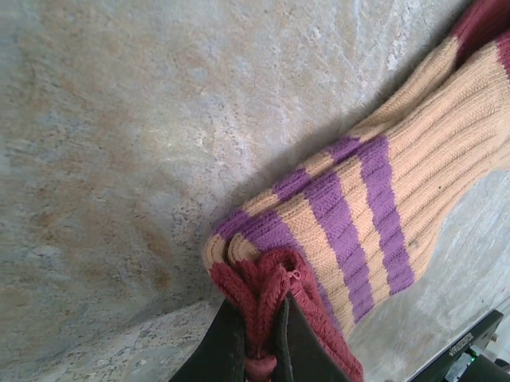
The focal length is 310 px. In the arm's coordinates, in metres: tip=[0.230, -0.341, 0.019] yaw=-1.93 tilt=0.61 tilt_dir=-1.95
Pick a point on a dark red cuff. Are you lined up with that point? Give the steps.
Dark red cuff: at (267, 290)
Going straight down, the gripper lands at: (239, 279)
Error right in the picture ≈ -0.005 m, after correcting for the viewing angle (in raw pixels, the point is right of the landing spot)
Error up in the picture ≈ 0.015 m, after correcting for the viewing angle (in raw pixels, the point is below the landing spot)
Picture right, in the arm's axes = (cos(yaw), sin(yaw)) = (cos(-1.93), sin(-1.93)) = (-0.352, -0.936)
Picture up, in the arm's axes = (-sin(yaw), cos(yaw)) = (0.936, -0.352)
Move = error right · picture right + error up · picture up = -0.005 · (-0.352, -0.936) + 0.015 · (0.936, -0.352) = (0.016, -0.001) m
Target = tip + move = (0.230, -0.341) + (0.016, -0.001) = (0.246, -0.342) m
Distance to move = √(0.016² + (-0.001)²) = 0.016 m
Lined up (within 0.02 m)? 0.016 < 0.02, so yes
